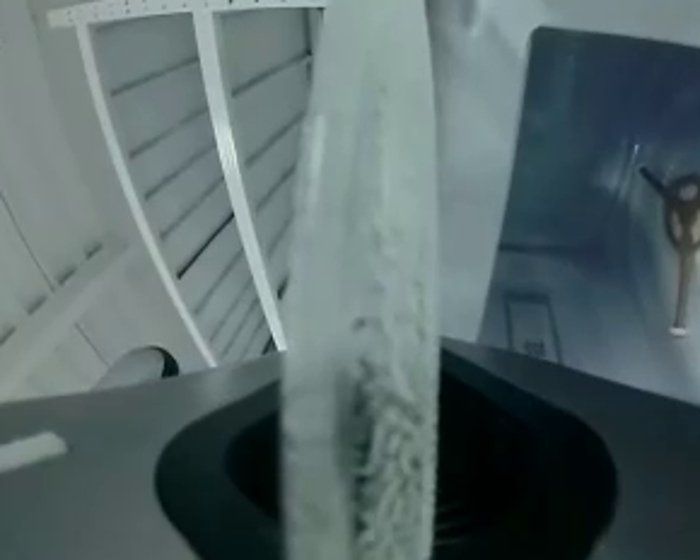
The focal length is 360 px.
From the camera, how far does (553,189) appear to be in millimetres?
364

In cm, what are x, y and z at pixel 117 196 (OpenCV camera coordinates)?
(-133.6, -39.4, 192.9)

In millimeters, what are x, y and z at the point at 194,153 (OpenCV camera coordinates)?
(-607, -449, 1309)

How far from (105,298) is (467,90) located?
8.843ft

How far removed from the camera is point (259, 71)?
2.897 feet

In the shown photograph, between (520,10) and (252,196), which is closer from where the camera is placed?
(520,10)

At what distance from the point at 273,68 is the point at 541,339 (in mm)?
988

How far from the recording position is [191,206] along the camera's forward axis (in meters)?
1.380

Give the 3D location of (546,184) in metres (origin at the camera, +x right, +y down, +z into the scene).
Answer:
(0.219, -0.097, 0.362)

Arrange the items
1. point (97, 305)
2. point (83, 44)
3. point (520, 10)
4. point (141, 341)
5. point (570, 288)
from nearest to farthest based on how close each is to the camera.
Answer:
point (520, 10)
point (570, 288)
point (83, 44)
point (97, 305)
point (141, 341)

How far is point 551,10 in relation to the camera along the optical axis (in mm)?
71

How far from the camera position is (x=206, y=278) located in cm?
156.0

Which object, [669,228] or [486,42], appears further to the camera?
[669,228]

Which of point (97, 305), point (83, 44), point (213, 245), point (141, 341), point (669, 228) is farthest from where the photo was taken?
point (141, 341)

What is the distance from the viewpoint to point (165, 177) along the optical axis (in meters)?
1.203

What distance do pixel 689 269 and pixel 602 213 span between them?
157 mm

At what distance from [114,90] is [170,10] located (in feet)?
1.327

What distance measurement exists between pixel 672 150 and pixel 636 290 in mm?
143

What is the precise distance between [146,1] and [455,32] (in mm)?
876

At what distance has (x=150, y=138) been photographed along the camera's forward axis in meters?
1.082

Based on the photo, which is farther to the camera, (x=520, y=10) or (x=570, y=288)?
(x=570, y=288)

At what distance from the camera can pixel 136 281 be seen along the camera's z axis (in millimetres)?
2442

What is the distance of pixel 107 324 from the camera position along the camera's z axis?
2.313m
